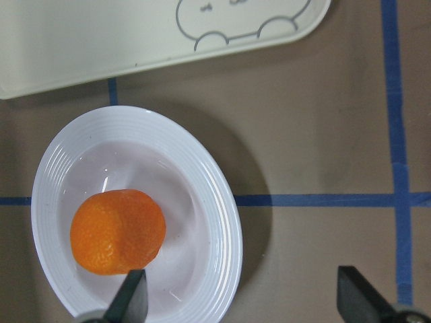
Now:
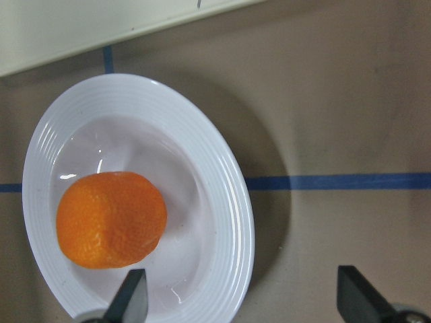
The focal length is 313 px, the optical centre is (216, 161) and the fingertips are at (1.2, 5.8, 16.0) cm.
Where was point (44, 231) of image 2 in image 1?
[51, 242]
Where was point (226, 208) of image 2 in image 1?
[218, 222]
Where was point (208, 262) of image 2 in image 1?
[202, 268]
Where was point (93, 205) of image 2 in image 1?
[107, 220]
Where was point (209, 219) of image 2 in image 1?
[203, 231]
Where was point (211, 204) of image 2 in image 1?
[205, 218]
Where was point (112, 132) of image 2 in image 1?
[117, 155]
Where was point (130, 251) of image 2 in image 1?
[137, 259]
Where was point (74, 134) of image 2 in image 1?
[82, 155]
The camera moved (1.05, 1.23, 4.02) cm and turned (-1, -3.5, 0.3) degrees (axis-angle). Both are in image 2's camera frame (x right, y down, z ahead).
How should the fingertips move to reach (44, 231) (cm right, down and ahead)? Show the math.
In image 1: (51, 242)
Lens distortion: small
Without the rotation = (51, 242) rotated by (1, 3.5, -0.3) degrees = (76, 235)
Parallax in x = 76 − 44 = 32 px
Pixels from centre = 76 − 216 = -140 px
Depth = (focal length × move right − pixels from centre × move ahead) / parallax = (313 × 1.05 − (-140) × 4.02) / 32 = (328.65 − (-562.8)) / 32 = 891.45 / 32 = 27.9 cm
Right of the camera = (x − centre x) × depth / focal length = (44 − 216) × 27.9 / 313 = -15.3 cm
Down from the camera = (y − centre y) × depth / focal length = (231 − 161) × 27.9 / 313 = 6.2 cm
From the fingertips = (right, down, depth) − fingertips = (-15.3, 6.2, 27.9) − (1.2, 5.8, 16.0) = (-16.5, 0.4, 11.9) cm
Between the fingers? no
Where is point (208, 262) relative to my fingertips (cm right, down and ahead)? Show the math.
In image 1: (202, 268)
Lens distortion: small
Without the rotation = (202, 268) rotated by (1, 3.5, -0.3) degrees = (222, 262)
Parallax in x = 222 − 208 = 14 px
Pixels from centre = 222 − 216 = 6 px
Depth = (focal length × move right − pixels from centre × move ahead) / parallax = (313 × 1.05 − 6 × 4.02) / 14 = (328.65 − 24.12) / 14 = 304.53 / 14 = 21.8 cm
Right of the camera = (x − centre x) × depth / focal length = (208 − 216) × 21.8 / 313 = -0.6 cm
Down from the camera = (y − centre y) × depth / focal length = (262 − 161) × 21.8 / 313 = 7.0 cm
From the fingertips = (right, down, depth) − fingertips = (-0.6, 7.0, 21.8) − (1.2, 5.8, 16.0) = (-1.8, 1.2, 5.8) cm
Between the fingers? no
